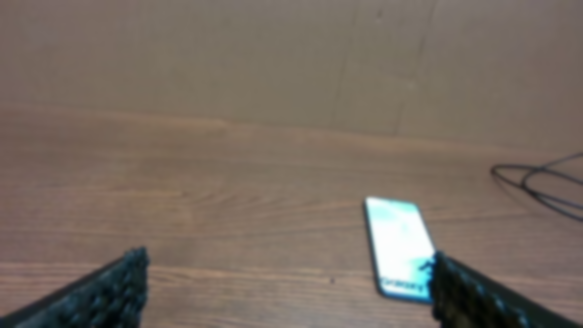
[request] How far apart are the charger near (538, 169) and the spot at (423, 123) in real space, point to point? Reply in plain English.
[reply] I'd say 23.7 centimeters.
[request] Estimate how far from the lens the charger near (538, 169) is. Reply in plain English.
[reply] Estimated at 58.8 centimeters.
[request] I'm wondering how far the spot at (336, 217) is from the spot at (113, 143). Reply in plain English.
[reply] It comes to 37.0 centimeters.
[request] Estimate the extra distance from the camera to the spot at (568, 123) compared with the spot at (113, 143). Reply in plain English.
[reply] The spot at (568, 123) is farther by 20.0 centimeters.
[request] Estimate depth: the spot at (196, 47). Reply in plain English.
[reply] 54.2 centimeters, roughly.
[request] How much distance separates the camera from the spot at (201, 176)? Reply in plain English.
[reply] Close to 42.3 centimeters.
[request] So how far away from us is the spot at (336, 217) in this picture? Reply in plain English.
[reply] Estimated at 38.3 centimeters.
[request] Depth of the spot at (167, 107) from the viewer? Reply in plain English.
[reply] 59.2 centimeters from the camera.
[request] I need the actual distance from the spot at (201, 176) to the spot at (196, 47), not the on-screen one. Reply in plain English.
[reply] 26.6 centimeters
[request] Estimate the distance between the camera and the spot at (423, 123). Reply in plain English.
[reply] 64.6 centimeters.
